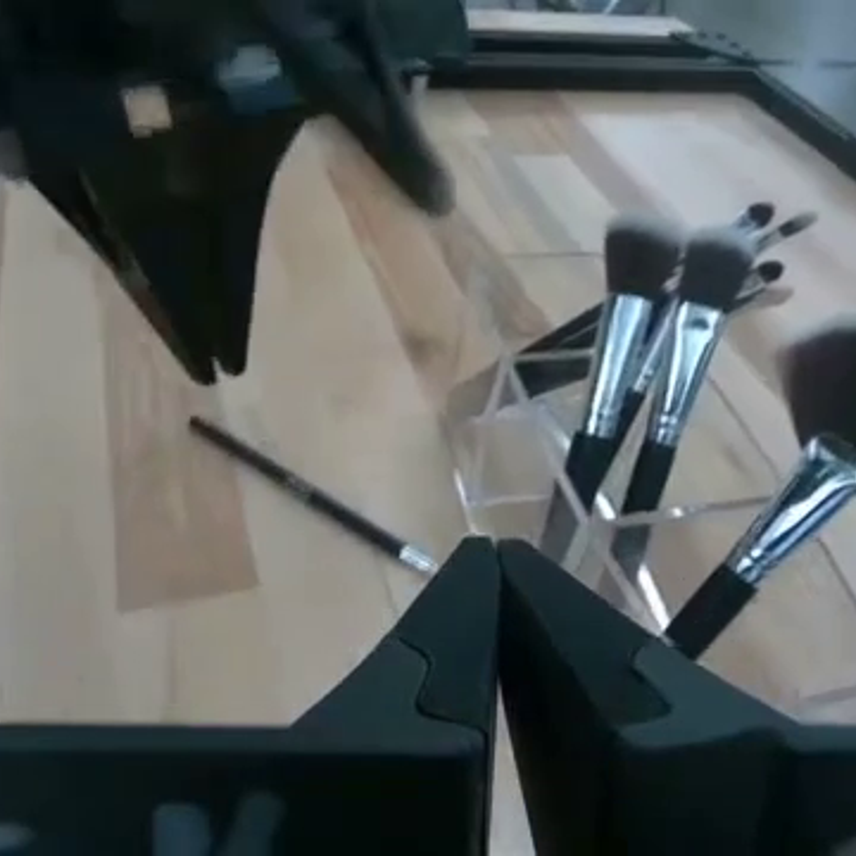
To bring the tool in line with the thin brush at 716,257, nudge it right.
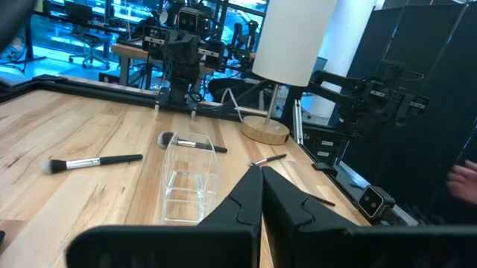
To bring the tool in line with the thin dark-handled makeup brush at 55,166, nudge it left.
